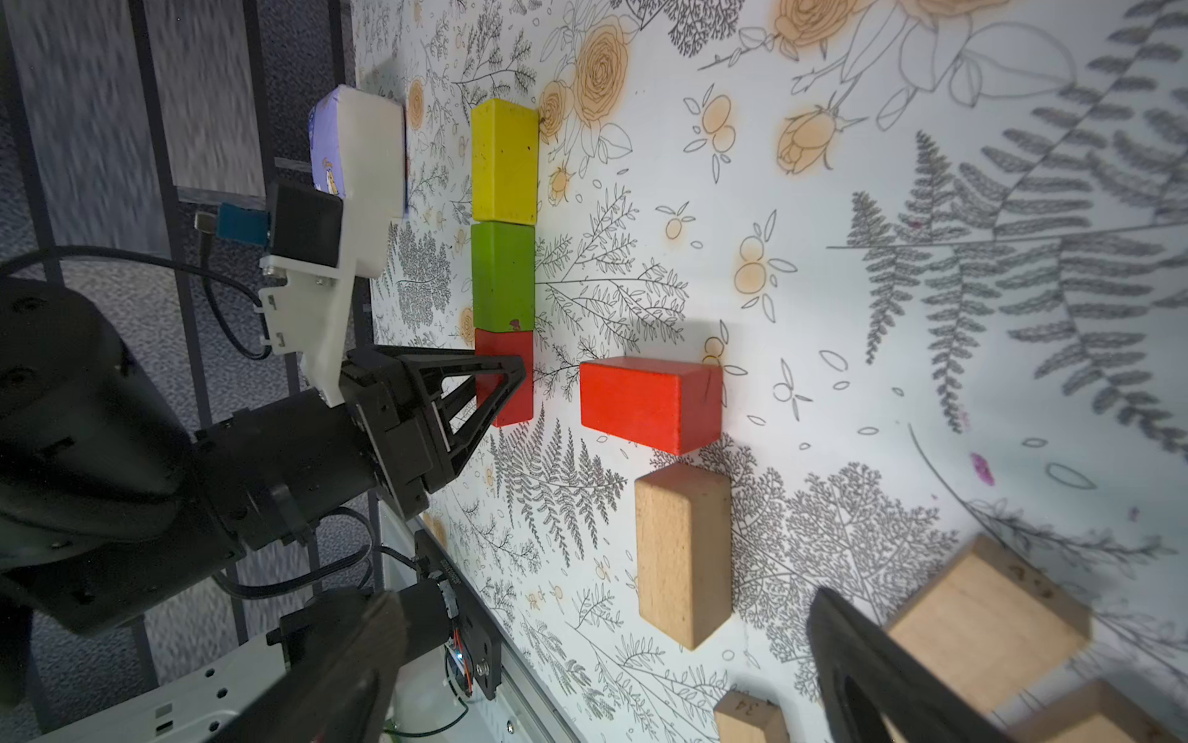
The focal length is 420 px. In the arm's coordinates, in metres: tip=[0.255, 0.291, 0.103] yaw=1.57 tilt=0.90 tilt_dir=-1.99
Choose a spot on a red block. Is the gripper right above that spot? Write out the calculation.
Red block: pixel (649, 400)
Where the gripper would land: (791, 495)
Error right in the picture ≈ -0.043 m
Error up in the picture ≈ 0.031 m
Picture right, in the arm's axes = (cos(yaw), sin(yaw)) = (cos(1.57), sin(1.57)) = (0.001, 1.000)
Picture up, in the arm's axes = (-sin(yaw), cos(yaw)) = (-1.000, 0.001)
Move = error right × picture right + error up × picture up = -0.043 × (0.001, 1.000) + 0.031 × (-1.000, 0.001) = (-0.031, -0.043) m
New position = tip + move = (0.255, 0.291) + (-0.031, -0.043) = (0.224, 0.248) m
Distance to move = √((-0.031)² + (-0.043)²) = 0.053 m
Lined up (within 0.02 m)? 0.053 ≥ 0.02, so no
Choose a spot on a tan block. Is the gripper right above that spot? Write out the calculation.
Tan block: pixel (682, 496)
Where the gripper would land: (791, 495)
Error right in the picture ≈ -0.027 m
Error up in the picture ≈ -0.002 m
Picture right, in the arm's axes = (cos(yaw), sin(yaw)) = (cos(1.57), sin(1.57)) = (0.001, 1.000)
Picture up, in the arm's axes = (-sin(yaw), cos(yaw)) = (-1.000, 0.001)
Move = error right × picture right + error up × picture up = -0.027 × (0.001, 1.000) + (-0.002) × (-1.000, 0.001) = (0.002, -0.027) m
New position = tip + move = (0.255, 0.291) + (0.002, -0.027) = (0.257, 0.264) m
Distance to move = √(0.002² + (-0.027)²) = 0.027 m
Lined up (within 0.02 m)? 0.027 ≥ 0.02, so no
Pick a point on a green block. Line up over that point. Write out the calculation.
Green block: pixel (501, 243)
Where the gripper would land: (791, 495)
Error right in the picture ≈ -0.167 m
Error up in the picture ≈ 0.100 m
Picture right, in the arm's axes = (cos(yaw), sin(yaw)) = (cos(1.57), sin(1.57)) = (0.001, 1.000)
Picture up, in the arm's axes = (-sin(yaw), cos(yaw)) = (-1.000, 0.001)
Move = error right × picture right + error up × picture up = -0.167 × (0.001, 1.000) + 0.100 × (-1.000, 0.001) = (-0.100, -0.167) m
New position = tip + move = (0.255, 0.291) + (-0.100, -0.167) = (0.155, 0.124) m
Distance to move = √((-0.100)² + (-0.167)²) = 0.195 m
Lined up to begin with (within 0.02 m)? 0.195 ≥ 0.02, so no
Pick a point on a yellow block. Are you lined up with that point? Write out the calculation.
Yellow block: pixel (505, 125)
Where the gripper would land: (791, 495)
Error right in the picture ≈ -0.158 m
Error up in the picture ≈ 0.159 m
Picture right, in the arm's axes = (cos(yaw), sin(yaw)) = (cos(1.57), sin(1.57)) = (0.001, 1.000)
Picture up, in the arm's axes = (-sin(yaw), cos(yaw)) = (-1.000, 0.001)
Move = error right × picture right + error up × picture up = -0.158 × (0.001, 1.000) + 0.159 × (-1.000, 0.001) = (-0.159, -0.158) m
New position = tip + move = (0.255, 0.291) + (-0.159, -0.158) = (0.096, 0.133) m
Distance to move = √((-0.159)² + (-0.158)²) = 0.224 m
Lined up (within 0.02 m)? 0.224 ≥ 0.02, so no
